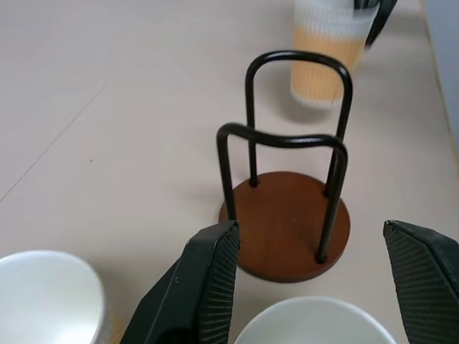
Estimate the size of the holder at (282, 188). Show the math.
Real span ≈ 15.2 cm
Edge pixels: (281, 282), (285, 51)
Apparent span = √((285 − 281)² + (282 − 51)²) = 231 px
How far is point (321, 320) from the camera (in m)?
0.165
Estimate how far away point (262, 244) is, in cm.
25.7
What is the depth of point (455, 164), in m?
0.328
